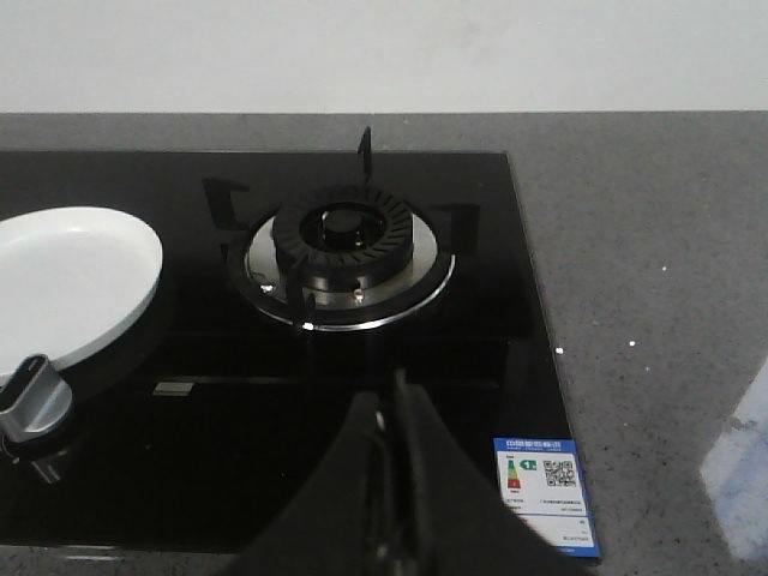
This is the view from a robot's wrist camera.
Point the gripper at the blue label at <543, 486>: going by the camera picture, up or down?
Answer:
It has to go down to point at the blue label at <543, 486>.
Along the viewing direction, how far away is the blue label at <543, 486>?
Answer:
About 32.1 centimeters.
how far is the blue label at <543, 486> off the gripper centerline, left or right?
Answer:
Looks like 8.4 centimeters to the right.
